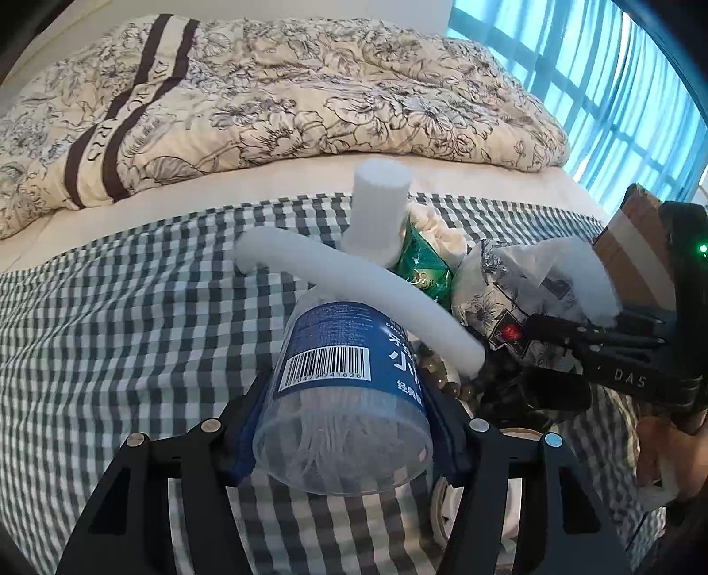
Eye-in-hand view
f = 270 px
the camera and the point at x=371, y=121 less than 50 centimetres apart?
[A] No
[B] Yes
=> B
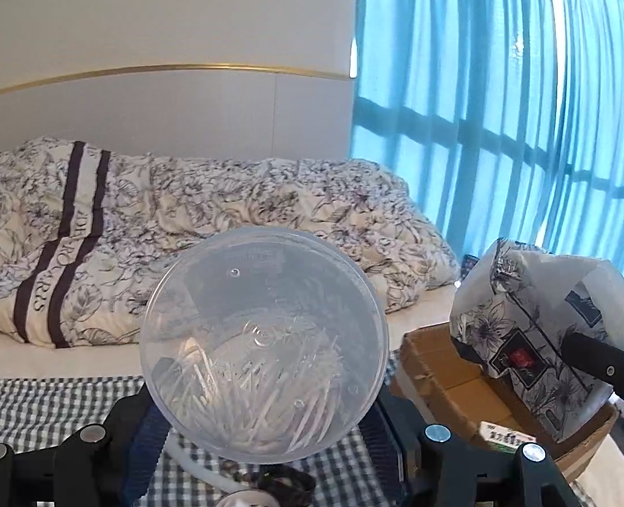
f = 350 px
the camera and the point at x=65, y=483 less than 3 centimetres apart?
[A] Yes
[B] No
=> B
